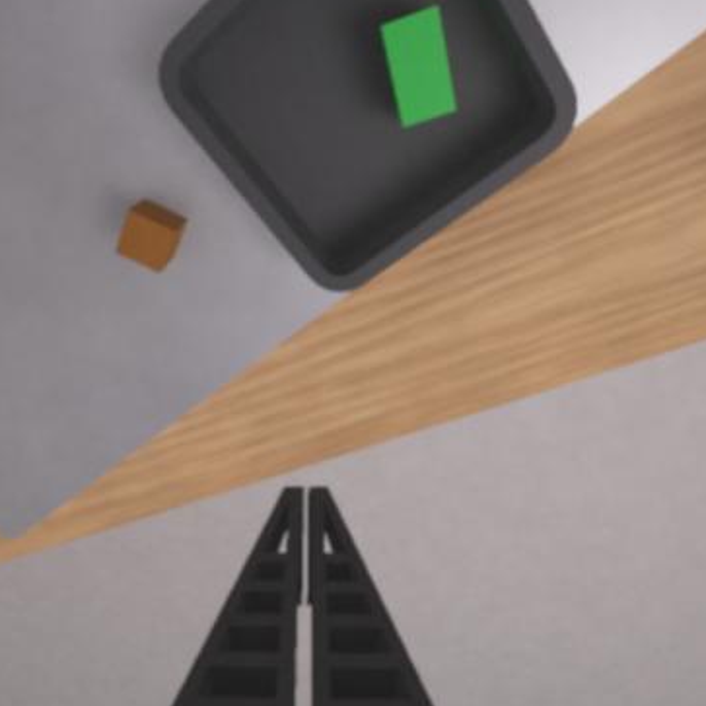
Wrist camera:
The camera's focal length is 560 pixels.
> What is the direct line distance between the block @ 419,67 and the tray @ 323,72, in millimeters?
44 millimetres
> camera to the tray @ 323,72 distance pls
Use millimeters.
227 millimetres
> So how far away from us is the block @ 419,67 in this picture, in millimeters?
203 millimetres
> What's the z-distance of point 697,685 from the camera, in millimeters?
1933 millimetres
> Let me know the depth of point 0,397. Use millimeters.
306 millimetres
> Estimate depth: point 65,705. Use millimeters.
2128 millimetres
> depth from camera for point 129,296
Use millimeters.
276 millimetres
